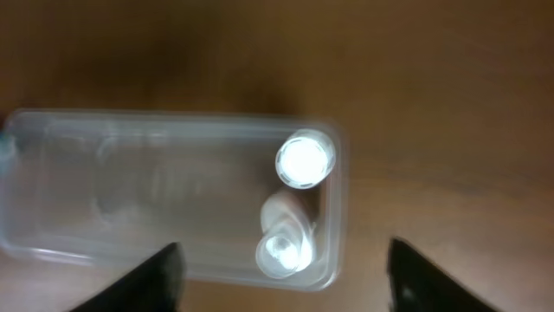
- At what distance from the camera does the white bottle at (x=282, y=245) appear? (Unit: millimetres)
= 204
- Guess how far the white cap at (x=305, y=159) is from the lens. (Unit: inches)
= 7.6
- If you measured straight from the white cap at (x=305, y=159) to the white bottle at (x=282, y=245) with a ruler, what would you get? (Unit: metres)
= 0.065
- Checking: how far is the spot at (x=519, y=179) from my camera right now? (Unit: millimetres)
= 298
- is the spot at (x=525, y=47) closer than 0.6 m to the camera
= Yes
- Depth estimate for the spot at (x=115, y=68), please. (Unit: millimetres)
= 385
